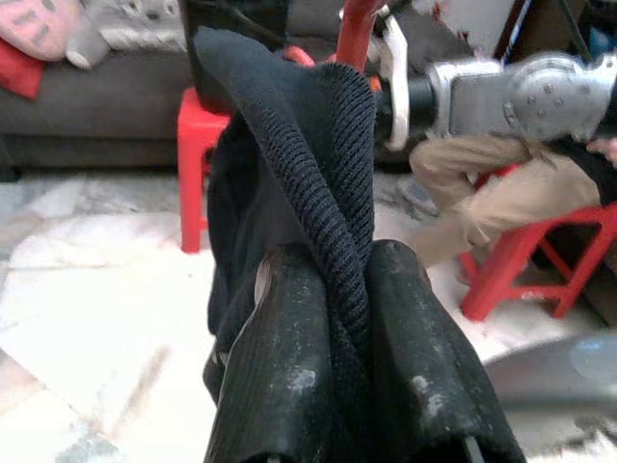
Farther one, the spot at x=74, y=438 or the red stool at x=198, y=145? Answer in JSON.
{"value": "red stool at x=198, y=145"}
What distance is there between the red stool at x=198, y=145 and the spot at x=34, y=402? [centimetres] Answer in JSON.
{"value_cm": 69.2}
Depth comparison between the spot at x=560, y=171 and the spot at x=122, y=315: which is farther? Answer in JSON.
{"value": "spot at x=122, y=315"}
